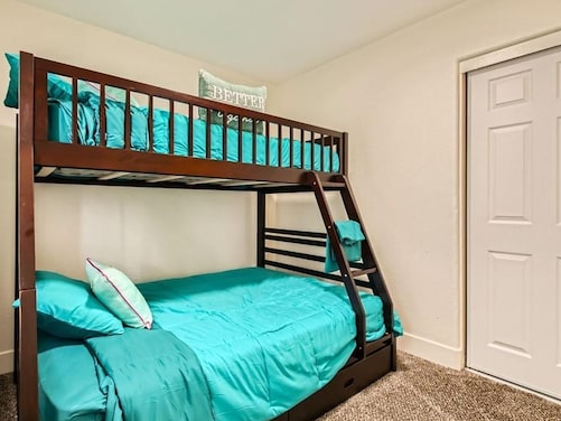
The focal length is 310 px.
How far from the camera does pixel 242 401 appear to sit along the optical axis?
125cm

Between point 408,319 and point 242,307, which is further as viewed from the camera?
point 408,319

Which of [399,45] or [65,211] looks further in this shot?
[399,45]

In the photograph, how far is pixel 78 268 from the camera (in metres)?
2.16

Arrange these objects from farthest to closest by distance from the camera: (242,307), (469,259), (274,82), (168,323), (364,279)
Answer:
(274,82) > (364,279) > (469,259) > (242,307) > (168,323)

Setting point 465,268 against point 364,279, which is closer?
point 465,268

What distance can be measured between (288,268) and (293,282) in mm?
475

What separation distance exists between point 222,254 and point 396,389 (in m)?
1.78

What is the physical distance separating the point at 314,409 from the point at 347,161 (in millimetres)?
1750

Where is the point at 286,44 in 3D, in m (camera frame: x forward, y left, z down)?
(2.65, -0.04, -1.43)

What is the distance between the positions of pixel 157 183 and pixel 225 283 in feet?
3.21

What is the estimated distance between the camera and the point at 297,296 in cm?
213

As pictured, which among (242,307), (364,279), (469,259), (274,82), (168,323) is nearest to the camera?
(168,323)

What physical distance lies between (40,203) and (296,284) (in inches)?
75.6

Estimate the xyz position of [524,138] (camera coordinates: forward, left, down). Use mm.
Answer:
(2027, -1471, -442)

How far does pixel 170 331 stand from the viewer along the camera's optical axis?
1.46 metres

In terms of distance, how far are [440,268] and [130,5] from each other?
2.85 metres

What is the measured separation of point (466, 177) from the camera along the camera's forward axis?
227 centimetres

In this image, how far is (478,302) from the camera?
224 cm

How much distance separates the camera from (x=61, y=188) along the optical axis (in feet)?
6.83

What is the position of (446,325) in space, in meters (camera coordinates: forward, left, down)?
(2.31, -1.14, 0.80)

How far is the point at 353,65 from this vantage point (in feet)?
9.17

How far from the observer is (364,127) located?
273 cm
